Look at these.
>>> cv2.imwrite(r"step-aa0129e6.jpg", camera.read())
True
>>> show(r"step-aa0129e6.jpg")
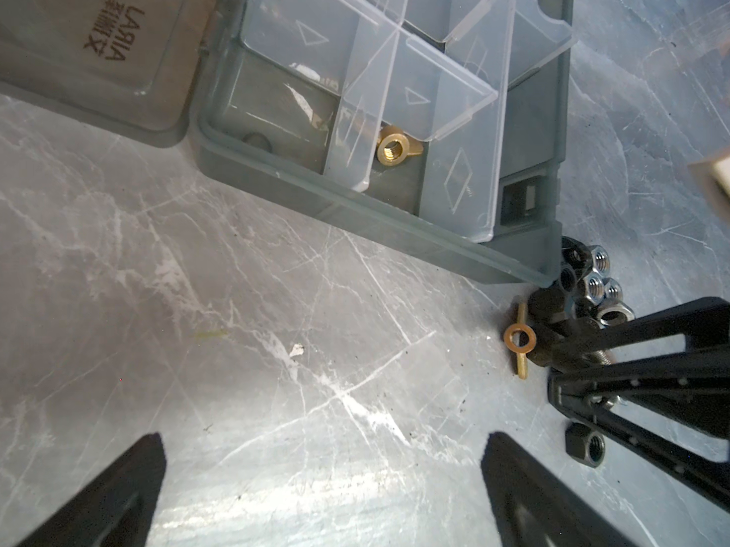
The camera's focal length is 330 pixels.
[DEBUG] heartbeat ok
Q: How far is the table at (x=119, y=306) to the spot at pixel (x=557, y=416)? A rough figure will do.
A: Roughly 0.29 m.
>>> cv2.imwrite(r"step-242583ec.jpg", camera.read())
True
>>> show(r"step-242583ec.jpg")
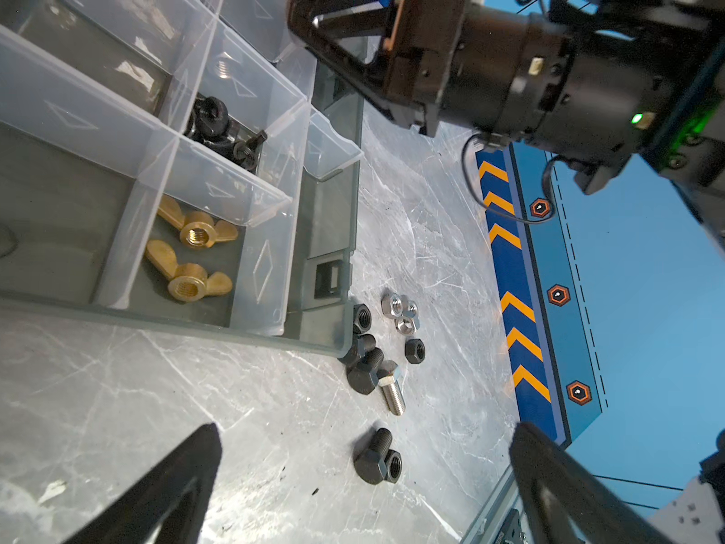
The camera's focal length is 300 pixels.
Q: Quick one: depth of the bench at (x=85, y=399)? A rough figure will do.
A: Roughly 0.14 m.
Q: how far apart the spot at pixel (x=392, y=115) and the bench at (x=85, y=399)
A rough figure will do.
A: Roughly 0.20 m.
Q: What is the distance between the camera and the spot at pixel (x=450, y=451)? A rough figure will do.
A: Roughly 0.39 m.
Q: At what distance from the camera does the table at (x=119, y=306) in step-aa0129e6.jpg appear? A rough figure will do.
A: Roughly 0.13 m.
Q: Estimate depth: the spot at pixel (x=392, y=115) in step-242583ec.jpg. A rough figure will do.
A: Roughly 0.18 m.
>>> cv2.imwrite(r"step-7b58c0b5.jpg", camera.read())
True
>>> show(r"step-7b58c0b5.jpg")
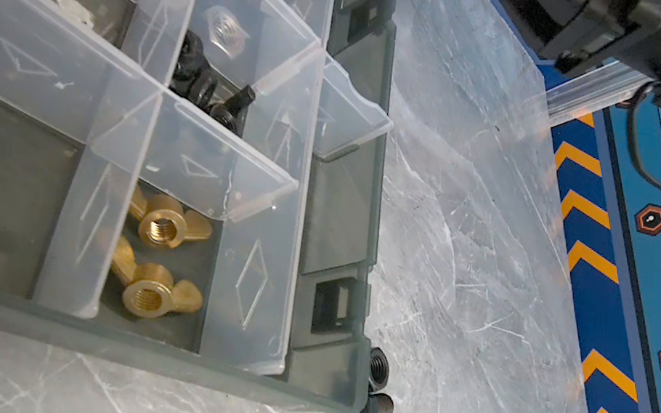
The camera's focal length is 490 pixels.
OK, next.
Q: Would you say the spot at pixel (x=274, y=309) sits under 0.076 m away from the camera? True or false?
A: False.
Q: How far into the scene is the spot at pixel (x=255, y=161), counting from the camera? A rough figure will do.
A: Roughly 0.19 m.
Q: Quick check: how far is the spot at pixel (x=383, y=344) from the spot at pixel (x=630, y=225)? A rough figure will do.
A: Roughly 0.60 m.
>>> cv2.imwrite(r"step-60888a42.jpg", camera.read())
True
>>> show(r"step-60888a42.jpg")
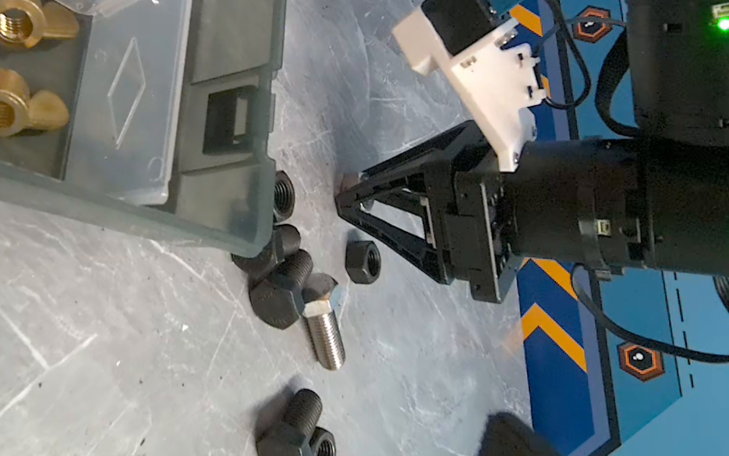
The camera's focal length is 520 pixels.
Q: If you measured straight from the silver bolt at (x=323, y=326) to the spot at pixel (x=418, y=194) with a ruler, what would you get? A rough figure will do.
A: Roughly 0.09 m.
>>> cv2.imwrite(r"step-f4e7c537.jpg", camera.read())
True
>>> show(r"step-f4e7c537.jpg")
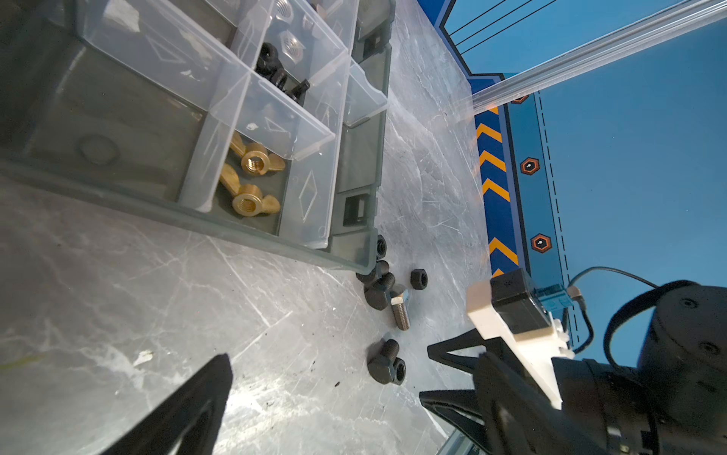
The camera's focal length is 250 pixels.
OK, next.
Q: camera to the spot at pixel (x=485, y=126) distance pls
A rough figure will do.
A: Roughly 0.77 m.
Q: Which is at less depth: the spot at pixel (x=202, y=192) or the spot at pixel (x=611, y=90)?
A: The spot at pixel (x=202, y=192).
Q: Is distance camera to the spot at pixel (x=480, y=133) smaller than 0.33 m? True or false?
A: False.
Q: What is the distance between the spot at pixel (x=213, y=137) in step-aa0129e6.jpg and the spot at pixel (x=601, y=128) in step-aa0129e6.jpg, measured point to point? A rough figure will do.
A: Roughly 0.37 m.
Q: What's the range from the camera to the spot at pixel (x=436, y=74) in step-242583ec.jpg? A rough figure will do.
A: Roughly 0.14 m.
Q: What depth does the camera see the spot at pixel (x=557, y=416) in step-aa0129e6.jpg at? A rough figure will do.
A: Roughly 0.27 m.
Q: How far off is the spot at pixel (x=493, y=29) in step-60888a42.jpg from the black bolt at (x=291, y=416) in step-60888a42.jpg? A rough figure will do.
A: Roughly 0.20 m.
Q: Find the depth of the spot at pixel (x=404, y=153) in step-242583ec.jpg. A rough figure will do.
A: Roughly 0.44 m.
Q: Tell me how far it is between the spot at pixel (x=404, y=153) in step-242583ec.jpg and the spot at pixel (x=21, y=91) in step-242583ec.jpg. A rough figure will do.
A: Roughly 0.38 m.
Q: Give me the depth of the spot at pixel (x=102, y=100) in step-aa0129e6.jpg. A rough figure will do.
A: Roughly 0.12 m.
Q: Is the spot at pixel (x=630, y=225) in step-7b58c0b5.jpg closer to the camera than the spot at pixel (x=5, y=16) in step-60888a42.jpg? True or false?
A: False.
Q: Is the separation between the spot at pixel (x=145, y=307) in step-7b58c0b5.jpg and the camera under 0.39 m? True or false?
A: True.
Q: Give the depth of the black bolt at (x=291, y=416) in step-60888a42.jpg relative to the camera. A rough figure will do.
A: Roughly 0.28 m.
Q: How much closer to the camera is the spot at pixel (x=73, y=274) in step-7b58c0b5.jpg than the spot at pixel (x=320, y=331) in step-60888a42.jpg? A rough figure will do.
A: 0.15 m.
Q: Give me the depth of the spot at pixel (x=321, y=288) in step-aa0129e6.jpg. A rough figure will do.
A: Roughly 0.18 m.
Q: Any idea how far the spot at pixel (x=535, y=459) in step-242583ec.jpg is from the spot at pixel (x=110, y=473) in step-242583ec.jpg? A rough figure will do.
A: Roughly 0.18 m.
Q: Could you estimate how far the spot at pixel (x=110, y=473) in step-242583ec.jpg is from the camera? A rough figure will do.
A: Roughly 0.14 m.
